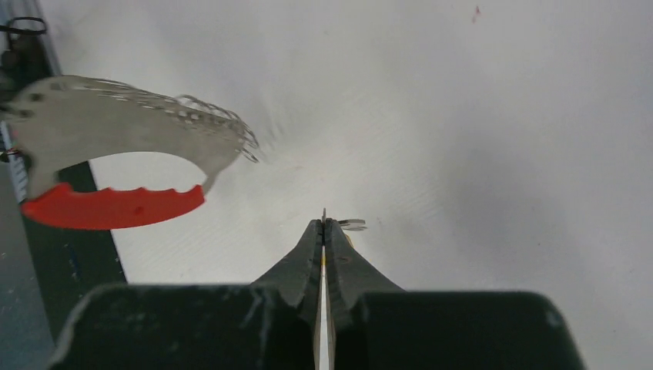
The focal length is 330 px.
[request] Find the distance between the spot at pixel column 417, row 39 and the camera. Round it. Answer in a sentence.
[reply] In camera coordinates, the spot at pixel column 417, row 39 has a depth of 26 cm.
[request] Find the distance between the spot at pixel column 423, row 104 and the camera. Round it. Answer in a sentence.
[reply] In camera coordinates, the spot at pixel column 423, row 104 has a depth of 26 cm.
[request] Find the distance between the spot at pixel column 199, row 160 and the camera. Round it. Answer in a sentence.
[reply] In camera coordinates, the spot at pixel column 199, row 160 has a depth of 25 cm.
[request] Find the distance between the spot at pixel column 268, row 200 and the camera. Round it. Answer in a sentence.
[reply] In camera coordinates, the spot at pixel column 268, row 200 has a depth of 30 cm.
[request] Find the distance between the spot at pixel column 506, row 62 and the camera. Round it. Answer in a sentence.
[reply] In camera coordinates, the spot at pixel column 506, row 62 has a depth of 24 cm.
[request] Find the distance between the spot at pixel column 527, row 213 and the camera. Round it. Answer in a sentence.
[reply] In camera coordinates, the spot at pixel column 527, row 213 has a depth of 23 cm.
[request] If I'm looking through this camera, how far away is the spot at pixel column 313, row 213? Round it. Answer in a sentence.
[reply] In camera coordinates, the spot at pixel column 313, row 213 has a depth of 28 cm.
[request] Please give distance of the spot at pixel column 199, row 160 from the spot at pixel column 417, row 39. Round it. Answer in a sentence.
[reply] The spot at pixel column 199, row 160 and the spot at pixel column 417, row 39 are 20 cm apart.
